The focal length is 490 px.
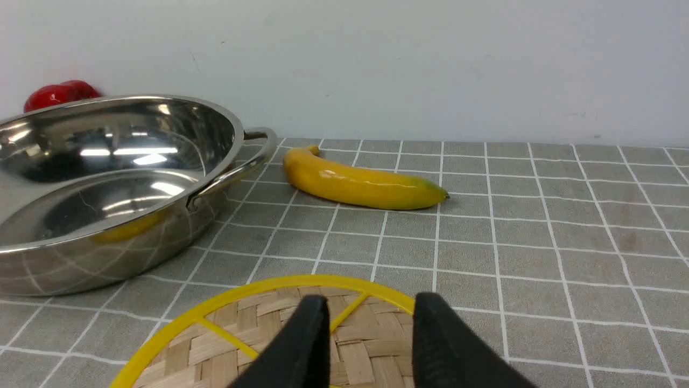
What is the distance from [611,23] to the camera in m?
0.491

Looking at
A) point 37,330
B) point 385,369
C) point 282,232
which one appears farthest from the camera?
point 282,232

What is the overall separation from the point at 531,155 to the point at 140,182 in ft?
1.385

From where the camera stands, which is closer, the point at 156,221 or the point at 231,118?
the point at 156,221

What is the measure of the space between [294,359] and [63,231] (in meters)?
0.450

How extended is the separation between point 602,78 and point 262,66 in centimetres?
37.4

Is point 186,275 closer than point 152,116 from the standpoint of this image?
Yes

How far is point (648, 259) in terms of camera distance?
38.8 cm

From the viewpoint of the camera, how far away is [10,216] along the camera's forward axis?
1.536 feet

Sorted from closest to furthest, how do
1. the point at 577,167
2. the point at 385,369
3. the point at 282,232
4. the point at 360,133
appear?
the point at 385,369
the point at 282,232
the point at 577,167
the point at 360,133

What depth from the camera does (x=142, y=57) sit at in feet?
1.902

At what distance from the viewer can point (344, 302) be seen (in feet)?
1.090

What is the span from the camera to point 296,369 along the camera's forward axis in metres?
0.082

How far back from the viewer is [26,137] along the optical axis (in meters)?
0.502

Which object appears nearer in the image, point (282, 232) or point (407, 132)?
point (282, 232)

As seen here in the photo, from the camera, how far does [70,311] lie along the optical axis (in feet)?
1.189

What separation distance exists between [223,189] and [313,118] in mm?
201

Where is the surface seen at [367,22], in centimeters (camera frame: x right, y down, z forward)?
(1.3, -19.2, 52.3)

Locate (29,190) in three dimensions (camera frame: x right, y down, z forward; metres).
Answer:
(-0.331, -0.013, 0.499)

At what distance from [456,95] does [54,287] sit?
43.1 centimetres

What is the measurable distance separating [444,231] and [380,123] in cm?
20.5

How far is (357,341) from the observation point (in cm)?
29.4

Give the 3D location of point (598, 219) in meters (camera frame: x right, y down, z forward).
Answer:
(0.215, 0.015, 0.434)
